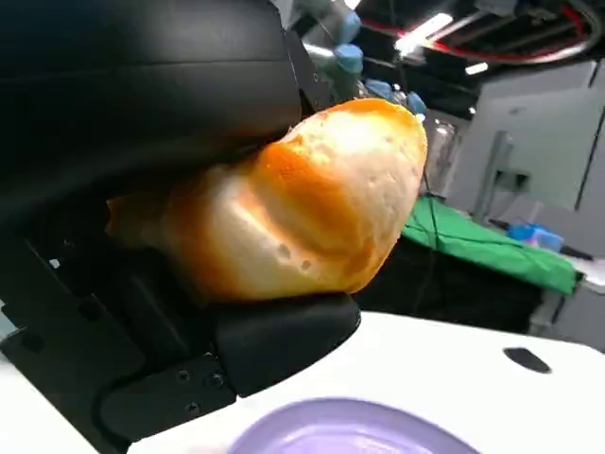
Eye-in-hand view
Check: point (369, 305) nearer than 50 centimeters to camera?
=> No
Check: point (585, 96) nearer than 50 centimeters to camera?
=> No
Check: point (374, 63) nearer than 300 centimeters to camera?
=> No
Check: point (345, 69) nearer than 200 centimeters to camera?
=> Yes
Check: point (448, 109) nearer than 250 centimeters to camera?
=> No
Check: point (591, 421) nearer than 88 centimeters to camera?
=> Yes
